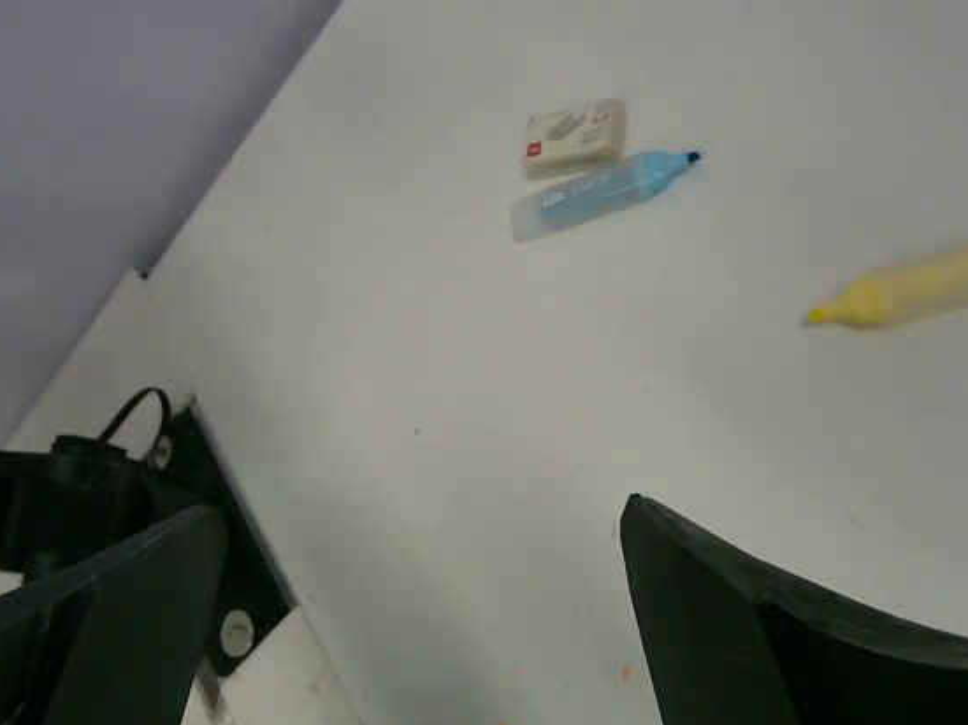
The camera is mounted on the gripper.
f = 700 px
Question: How far do the fingertips need to slide left or right to match up with the light-blue marker pen?
Answer: Looks like 0.104 m right.

Question: Left/right offset of the yellow marker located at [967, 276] with respect to the end effector?
Answer: Roughly 0.204 m right for the yellow marker.

Question: How far to go forward till I'm level with the light-blue marker pen?
Answer: The light-blue marker pen is 0.242 m ahead.

